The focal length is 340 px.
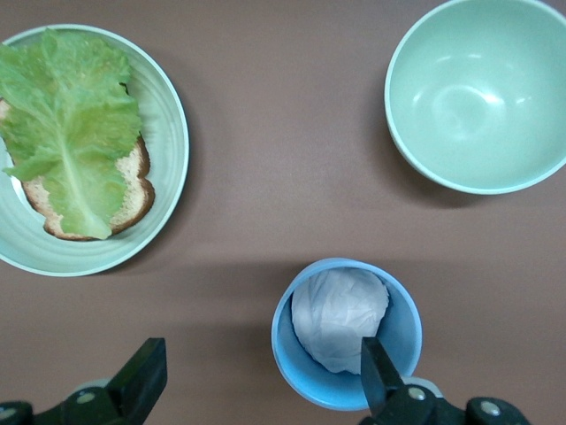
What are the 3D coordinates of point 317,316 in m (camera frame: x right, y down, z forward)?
(0.021, 0.066, 0.226)

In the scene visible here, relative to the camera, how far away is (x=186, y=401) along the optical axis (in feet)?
0.936

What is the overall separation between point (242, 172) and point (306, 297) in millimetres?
118

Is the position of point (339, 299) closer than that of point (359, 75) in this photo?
Yes

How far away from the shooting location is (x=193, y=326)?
286 millimetres

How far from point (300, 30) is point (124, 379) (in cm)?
28.0

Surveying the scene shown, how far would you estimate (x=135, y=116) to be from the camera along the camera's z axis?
0.878 ft

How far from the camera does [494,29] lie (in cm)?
24.1

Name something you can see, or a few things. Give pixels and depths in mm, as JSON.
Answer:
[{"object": "lettuce plate", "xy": [172, 134], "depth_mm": 283}, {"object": "blue cup", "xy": [348, 333], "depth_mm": 222}]

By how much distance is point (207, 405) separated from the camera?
0.284m

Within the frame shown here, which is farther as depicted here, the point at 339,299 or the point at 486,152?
the point at 486,152

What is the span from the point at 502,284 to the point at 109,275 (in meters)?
0.326

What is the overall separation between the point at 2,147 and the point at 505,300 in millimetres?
432

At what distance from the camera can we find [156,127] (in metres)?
0.286

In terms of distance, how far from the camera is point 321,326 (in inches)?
8.86

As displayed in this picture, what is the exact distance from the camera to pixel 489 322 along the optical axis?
274mm

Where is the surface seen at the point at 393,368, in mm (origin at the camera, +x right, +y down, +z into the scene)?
(38, 54, 121)
